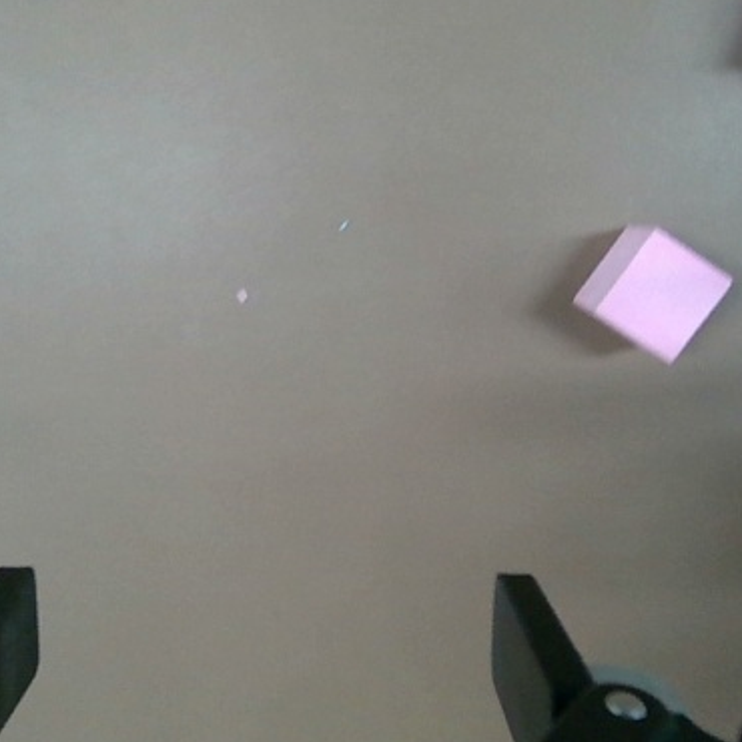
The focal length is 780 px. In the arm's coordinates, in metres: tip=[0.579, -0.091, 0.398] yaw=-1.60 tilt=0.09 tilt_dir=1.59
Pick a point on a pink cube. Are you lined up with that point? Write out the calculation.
Pink cube: pixel (654, 289)
Spot straight below the gripper: (349, 353)
Offset right in the picture ≈ 0.195 m
Offset up in the picture ≈ 0.046 m
Picture right, in the arm's axes = (cos(yaw), sin(yaw)) = (cos(-1.60), sin(-1.60)) = (-0.029, -1.000)
Picture up, in the arm's axes = (-sin(yaw), cos(yaw)) = (1.000, -0.029)
Move = offset right × picture right + offset up × picture up = 0.195 × (-0.029, -1.000) + 0.046 × (1.000, -0.029) = (0.040, -0.196) m
Goal = tip + move = (0.579, -0.091) + (0.040, -0.196) = (0.619, -0.287) m
Length of the move = √(0.040² + (-0.196)²) = 0.200 m
Lined up (within 0.02 m)? 0.200 ≥ 0.02, so no
